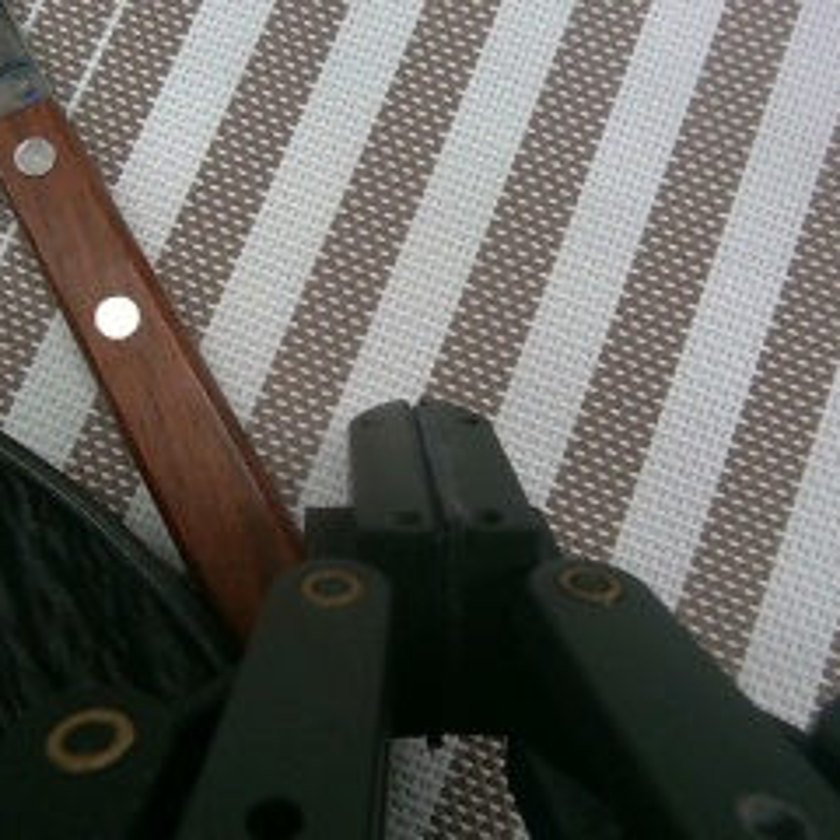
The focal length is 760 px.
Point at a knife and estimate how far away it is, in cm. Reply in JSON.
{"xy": [201, 467], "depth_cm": 10.1}
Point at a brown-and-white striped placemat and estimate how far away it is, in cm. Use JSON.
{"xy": [673, 225], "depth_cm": 11.7}
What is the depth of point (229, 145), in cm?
11.9
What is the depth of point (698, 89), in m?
0.12
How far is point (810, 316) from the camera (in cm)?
11.5
